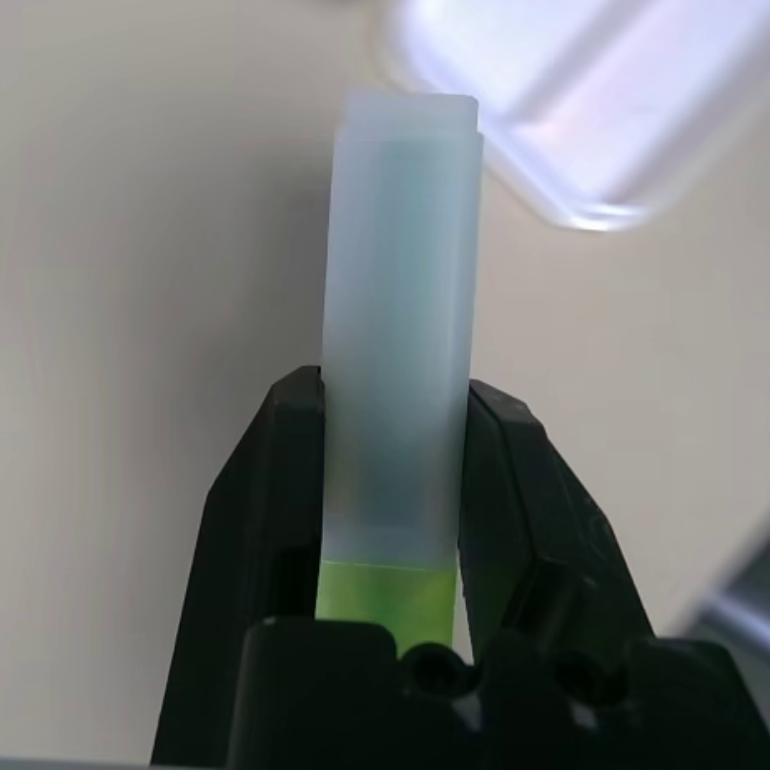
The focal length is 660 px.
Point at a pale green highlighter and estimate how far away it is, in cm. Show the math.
Position in the image: (401, 258)
Opposite edges: (323, 367), (467, 375)
Span in the image = sqrt((467 - 323)^2 + (375 - 367)^2) = 144 px
Physical span ≈ 2.4 cm
Distance from the camera = focal length * physical span / span in the image = 660 * 2.4 / 144 = 11.0 cm
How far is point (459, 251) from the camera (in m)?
0.106
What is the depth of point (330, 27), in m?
0.171
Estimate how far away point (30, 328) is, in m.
0.171
